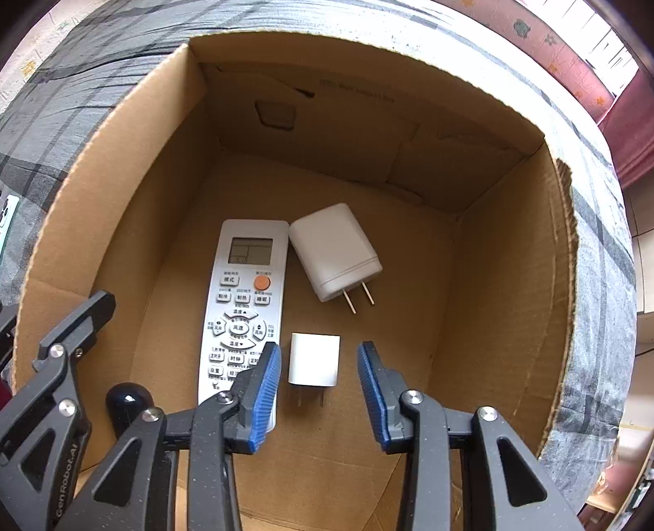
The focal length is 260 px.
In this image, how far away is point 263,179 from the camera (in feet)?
0.605

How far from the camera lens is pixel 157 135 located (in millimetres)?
105

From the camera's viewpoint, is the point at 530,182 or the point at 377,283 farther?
the point at 377,283

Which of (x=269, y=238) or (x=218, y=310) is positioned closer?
(x=218, y=310)

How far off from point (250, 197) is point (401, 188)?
0.113m

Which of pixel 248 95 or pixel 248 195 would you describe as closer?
pixel 248 95

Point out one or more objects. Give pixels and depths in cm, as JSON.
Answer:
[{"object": "white remote", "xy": [242, 302], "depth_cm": 14.3}, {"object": "big white plug", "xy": [335, 254], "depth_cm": 14.8}, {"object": "small white plug", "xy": [313, 360], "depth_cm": 13.3}]

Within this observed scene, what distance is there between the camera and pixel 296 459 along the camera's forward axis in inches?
5.35

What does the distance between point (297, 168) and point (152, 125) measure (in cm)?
11.5

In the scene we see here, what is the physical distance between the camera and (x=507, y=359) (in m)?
0.091

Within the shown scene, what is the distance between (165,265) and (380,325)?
0.523 ft

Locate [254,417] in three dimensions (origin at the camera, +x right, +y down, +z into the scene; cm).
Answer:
(-2.3, 4.9, 7.0)

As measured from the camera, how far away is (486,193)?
0.152 m

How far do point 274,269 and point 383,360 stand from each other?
0.304 feet

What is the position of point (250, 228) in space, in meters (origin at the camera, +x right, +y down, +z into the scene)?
(-0.050, -0.025, 0.163)

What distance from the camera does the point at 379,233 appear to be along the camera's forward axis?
18.1cm

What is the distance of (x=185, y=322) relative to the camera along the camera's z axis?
0.153 metres

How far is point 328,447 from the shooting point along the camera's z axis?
0.460 feet
